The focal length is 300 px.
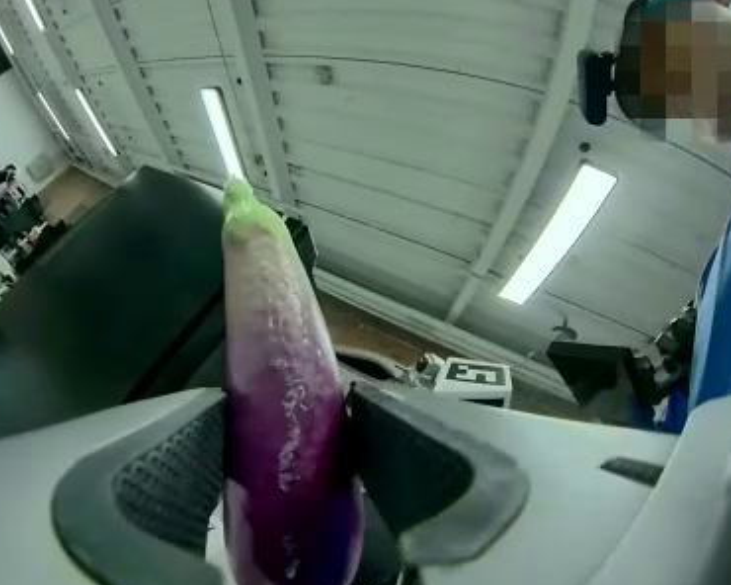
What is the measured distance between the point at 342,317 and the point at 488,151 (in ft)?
7.415

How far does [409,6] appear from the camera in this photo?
3.964ft

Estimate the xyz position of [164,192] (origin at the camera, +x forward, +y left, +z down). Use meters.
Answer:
(0.384, 0.313, -0.154)

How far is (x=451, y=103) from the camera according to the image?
161.7cm

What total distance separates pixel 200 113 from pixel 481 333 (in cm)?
386.4

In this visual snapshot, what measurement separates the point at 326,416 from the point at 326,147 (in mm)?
2506

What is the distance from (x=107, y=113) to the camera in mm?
3005

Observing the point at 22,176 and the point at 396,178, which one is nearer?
the point at 396,178

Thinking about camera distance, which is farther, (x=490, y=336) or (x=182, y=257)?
(x=490, y=336)

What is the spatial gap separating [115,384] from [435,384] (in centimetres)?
31.5

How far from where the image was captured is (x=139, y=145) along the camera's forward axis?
10.788 ft

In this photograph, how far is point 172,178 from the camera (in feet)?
1.317

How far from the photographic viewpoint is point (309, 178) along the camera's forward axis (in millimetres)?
2667

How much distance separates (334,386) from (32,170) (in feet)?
22.509

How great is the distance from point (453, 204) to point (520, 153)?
646 millimetres

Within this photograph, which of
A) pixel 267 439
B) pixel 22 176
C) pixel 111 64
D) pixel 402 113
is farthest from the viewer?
pixel 22 176

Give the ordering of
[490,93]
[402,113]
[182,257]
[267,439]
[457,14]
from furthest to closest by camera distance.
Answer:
[402,113] → [490,93] → [457,14] → [182,257] → [267,439]

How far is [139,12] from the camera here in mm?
1511

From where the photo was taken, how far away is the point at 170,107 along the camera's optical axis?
8.246ft

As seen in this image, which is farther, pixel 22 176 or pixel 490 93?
pixel 22 176

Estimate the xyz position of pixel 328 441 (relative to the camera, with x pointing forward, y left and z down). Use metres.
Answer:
(0.108, 0.011, 0.055)

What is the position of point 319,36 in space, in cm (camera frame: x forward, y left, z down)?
(149.0, 21.2, -162.9)

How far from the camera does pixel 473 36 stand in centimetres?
124.7
